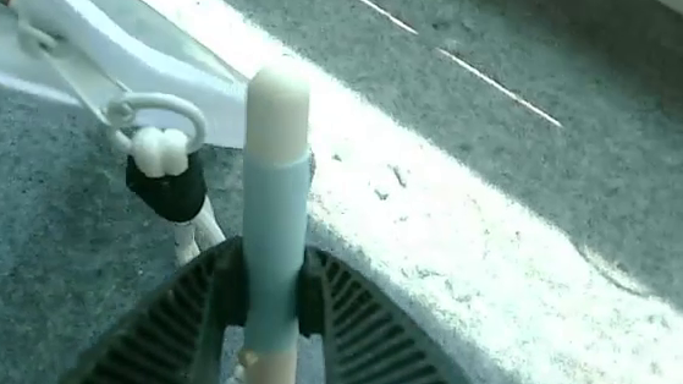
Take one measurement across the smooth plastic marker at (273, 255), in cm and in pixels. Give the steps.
Physical span ≈ 1.3 cm
Opposite edges: (244, 255), (303, 255)
Span in pixels = 303 − 244 = 59 px
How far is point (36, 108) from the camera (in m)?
0.30
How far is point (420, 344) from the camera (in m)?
0.09
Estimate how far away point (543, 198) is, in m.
0.32
